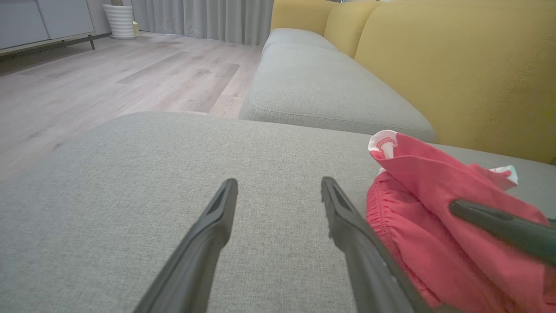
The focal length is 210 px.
Q1. Compute the depth difference, pixel (228,95) minus pixel (190,109). Give it in metres. A rough figure will do.
A1. 0.25

Q2. Compute the depth difference, pixel (295,213) minus pixel (484,178). Give it in metres. A rough figure will do.
A2. 0.07

Q3. Compute the depth difference, pixel (176,71) minus pixel (453,296). Give it in metres. A rough figure will do.
A3. 1.64

Q4. Checking: how far is pixel (395,14) from my camera right now in metres? A rough figure will do.
A4. 0.99

